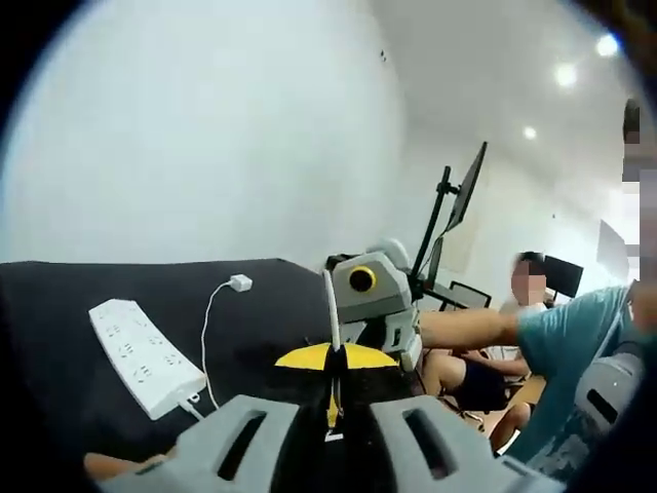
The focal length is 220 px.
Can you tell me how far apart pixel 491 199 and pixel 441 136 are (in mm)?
971

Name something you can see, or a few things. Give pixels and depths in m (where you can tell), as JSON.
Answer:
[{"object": "black table", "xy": [62, 308]}, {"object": "white power strip", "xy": [139, 354]}, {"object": "white charger", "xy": [240, 282], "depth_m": 0.525}, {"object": "white charging cable", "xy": [332, 308]}, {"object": "seated person", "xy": [481, 357], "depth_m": 0.852}]

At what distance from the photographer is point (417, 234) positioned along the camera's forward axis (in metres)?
2.389

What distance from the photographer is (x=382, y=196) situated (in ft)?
7.165

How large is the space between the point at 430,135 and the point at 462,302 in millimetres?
2217

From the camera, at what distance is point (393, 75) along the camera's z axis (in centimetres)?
141.5

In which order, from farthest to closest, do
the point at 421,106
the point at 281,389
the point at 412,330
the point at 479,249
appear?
the point at 479,249 > the point at 421,106 > the point at 412,330 > the point at 281,389

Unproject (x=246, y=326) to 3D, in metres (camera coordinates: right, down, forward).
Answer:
(-0.174, 0.159, 0.395)

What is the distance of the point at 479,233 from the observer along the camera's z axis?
2.117 m

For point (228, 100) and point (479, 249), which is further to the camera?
point (479, 249)

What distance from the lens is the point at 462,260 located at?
2.215 m

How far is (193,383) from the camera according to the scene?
18.1cm

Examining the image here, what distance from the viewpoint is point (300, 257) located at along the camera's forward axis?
3.851ft

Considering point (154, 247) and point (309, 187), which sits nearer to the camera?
point (154, 247)

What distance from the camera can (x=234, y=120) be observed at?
53.0cm

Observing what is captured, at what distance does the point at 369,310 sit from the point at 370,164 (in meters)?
1.575

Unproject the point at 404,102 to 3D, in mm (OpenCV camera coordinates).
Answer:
(780, -1574, 1885)

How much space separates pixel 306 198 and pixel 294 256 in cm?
30.2
